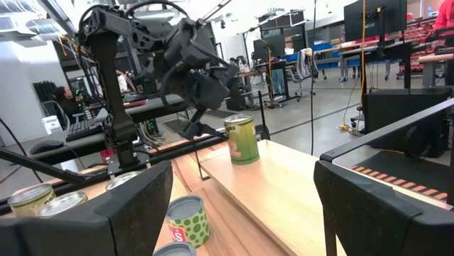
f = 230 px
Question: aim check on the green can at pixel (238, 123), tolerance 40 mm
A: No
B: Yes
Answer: A

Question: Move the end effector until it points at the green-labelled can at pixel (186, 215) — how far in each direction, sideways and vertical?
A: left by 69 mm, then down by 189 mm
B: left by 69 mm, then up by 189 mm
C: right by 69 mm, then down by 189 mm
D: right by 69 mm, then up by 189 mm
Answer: A

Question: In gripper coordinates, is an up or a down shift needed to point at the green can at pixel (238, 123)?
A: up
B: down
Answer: B

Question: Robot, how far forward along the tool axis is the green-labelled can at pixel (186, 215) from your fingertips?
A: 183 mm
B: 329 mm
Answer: A

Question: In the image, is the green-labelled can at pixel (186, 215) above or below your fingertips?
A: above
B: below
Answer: B

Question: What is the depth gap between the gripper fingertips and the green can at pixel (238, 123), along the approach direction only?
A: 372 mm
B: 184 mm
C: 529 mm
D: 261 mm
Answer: A

